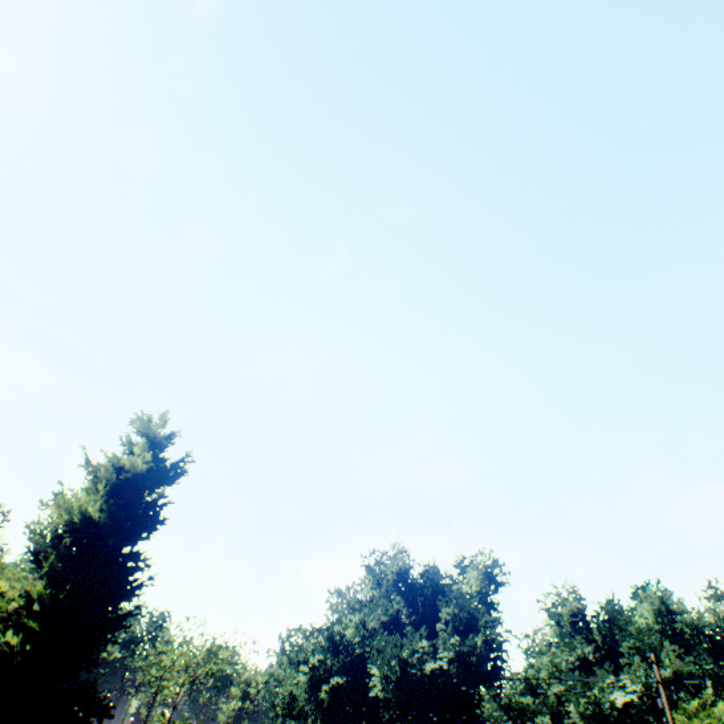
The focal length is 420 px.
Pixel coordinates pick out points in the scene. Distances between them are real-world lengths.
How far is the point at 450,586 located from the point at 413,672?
11.9 metres

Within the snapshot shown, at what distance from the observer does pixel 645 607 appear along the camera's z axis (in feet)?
155

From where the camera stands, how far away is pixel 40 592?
46.9 feet

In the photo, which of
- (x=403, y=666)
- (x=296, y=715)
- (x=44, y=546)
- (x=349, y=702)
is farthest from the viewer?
(x=296, y=715)

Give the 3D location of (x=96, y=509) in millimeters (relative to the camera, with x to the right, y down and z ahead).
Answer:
(-10819, 6054, 16951)

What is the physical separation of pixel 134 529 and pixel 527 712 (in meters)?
52.1

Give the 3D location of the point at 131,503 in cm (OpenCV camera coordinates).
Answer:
(-996, 615, 1806)

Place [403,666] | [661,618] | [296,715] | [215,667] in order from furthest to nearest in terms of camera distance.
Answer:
[215,667], [661,618], [296,715], [403,666]

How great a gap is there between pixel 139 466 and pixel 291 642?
28853 millimetres

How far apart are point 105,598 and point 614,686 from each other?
173 ft

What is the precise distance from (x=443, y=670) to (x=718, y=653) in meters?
52.3

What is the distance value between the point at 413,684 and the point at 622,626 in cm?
2968

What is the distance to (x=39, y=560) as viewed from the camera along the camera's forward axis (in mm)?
15890

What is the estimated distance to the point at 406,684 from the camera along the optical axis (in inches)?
1241

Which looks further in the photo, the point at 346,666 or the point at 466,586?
the point at 466,586

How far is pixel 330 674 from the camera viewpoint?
117 ft

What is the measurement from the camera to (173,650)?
72.8 m

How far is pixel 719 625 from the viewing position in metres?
60.5

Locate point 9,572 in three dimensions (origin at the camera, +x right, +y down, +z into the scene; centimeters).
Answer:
(-1307, 783, 1538)

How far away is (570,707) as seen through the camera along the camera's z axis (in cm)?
4414

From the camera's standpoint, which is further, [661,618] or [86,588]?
[661,618]

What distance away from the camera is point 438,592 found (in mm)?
41798

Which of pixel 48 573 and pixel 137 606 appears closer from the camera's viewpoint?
pixel 48 573
